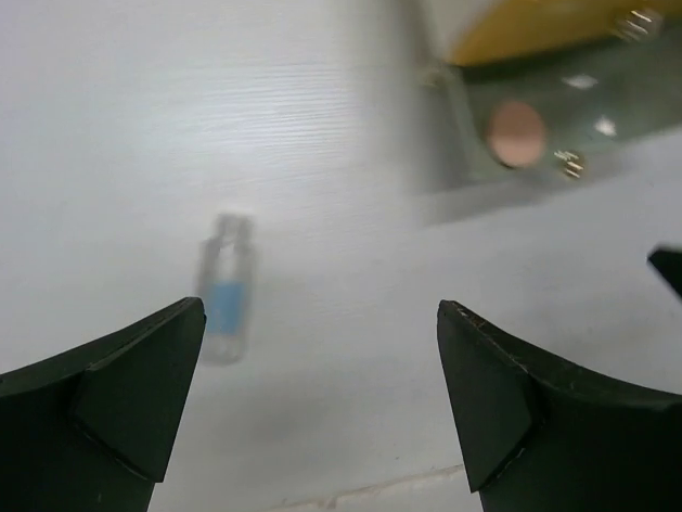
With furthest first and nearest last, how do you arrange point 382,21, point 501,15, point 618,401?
point 382,21 > point 501,15 > point 618,401

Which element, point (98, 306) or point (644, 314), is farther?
point (644, 314)

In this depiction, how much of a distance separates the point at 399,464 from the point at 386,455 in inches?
0.66

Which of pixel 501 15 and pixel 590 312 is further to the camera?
pixel 590 312

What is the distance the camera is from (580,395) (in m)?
0.067

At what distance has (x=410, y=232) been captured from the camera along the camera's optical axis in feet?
1.289

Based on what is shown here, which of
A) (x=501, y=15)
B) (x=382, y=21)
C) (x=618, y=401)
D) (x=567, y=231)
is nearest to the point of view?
(x=618, y=401)

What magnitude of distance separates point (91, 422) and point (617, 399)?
0.306ft

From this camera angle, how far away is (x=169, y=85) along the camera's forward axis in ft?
1.144

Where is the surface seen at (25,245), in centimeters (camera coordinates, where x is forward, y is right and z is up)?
(33.2, -25.2, 0.8)

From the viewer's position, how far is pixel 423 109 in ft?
1.283

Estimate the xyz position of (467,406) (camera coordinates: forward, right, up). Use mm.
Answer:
(115, 35, -41)

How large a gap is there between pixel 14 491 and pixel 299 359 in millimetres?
316

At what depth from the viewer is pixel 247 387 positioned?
0.369 meters

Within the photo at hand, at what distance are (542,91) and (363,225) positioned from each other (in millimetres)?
206

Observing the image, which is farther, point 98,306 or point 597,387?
point 98,306

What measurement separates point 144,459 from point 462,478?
1.252 ft

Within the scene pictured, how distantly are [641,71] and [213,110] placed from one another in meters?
0.371

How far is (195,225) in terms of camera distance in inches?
14.03

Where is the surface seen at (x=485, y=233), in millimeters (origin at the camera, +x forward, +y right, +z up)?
(407, 137, 21)

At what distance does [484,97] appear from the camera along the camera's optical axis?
0.383 metres

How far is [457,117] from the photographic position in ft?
1.297

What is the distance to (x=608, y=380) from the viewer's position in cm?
8.0
